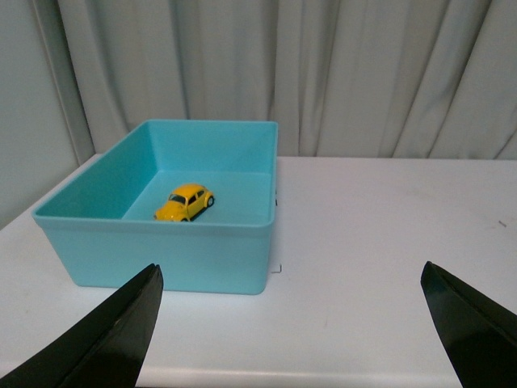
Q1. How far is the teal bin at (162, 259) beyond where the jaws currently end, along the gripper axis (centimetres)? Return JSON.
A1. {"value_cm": 18.1}

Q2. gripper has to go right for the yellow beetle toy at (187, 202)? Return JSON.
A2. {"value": false}

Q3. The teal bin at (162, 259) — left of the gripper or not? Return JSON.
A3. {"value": true}

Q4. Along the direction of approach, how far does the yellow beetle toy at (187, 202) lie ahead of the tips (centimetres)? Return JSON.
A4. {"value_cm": 32.4}

